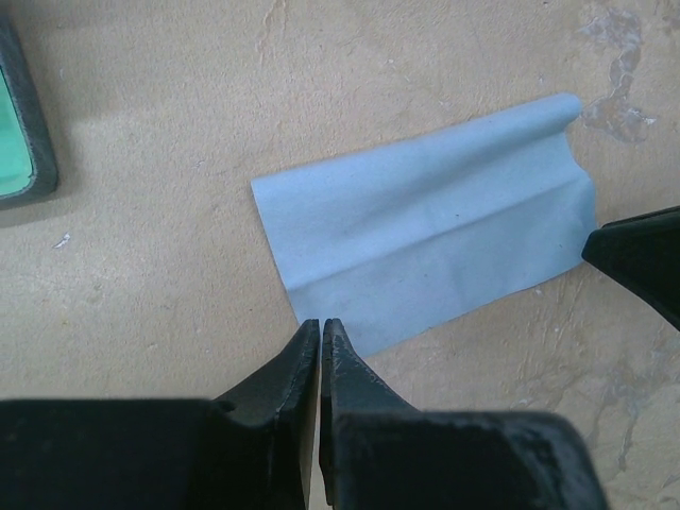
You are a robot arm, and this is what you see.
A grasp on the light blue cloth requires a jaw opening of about 7.5 centimeters.
